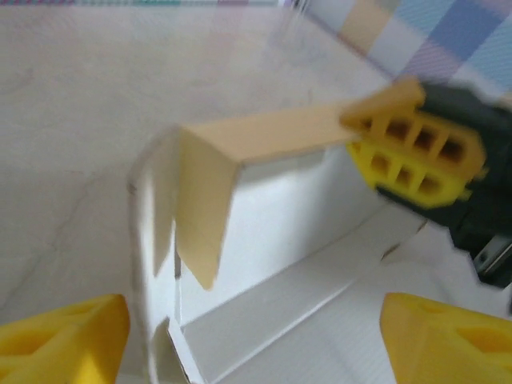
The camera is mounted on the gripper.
Prompt: What is the depth gap between the gripper fingertips and the paper box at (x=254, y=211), along the approach direction only, in inches?
Response: 3.6 in

